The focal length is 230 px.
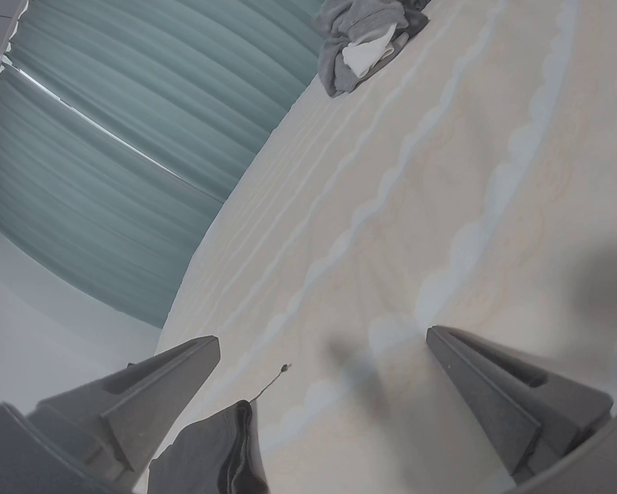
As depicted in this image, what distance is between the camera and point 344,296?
13.1cm

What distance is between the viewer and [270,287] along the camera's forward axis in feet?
0.722

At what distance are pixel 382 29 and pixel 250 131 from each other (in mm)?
1347

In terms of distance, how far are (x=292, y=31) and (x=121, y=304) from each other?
271.7 cm

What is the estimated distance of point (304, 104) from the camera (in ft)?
2.279

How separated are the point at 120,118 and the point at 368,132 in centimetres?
176.8

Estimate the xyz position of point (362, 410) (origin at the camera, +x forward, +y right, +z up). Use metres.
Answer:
(0.087, 0.022, -0.070)

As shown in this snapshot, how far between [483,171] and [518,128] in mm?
30

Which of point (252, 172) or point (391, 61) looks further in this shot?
point (252, 172)

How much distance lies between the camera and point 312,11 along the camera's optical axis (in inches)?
40.09

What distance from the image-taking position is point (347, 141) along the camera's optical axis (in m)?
0.231

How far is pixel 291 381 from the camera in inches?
5.20

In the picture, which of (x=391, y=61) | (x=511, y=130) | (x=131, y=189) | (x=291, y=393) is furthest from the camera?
(x=131, y=189)

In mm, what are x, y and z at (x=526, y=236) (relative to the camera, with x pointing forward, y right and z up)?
(62, 78, 2)

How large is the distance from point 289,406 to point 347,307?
0.069 meters

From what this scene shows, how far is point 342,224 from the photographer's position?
16.8cm

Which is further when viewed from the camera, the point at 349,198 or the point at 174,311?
the point at 174,311

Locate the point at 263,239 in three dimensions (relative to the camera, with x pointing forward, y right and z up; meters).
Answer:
(0.310, -0.061, 0.009)

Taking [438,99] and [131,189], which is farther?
[131,189]

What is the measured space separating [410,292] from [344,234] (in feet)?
0.238

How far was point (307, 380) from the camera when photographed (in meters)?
0.122

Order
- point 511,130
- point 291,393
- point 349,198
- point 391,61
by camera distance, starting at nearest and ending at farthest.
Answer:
point 511,130 < point 291,393 < point 349,198 < point 391,61

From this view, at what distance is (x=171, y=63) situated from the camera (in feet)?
3.392
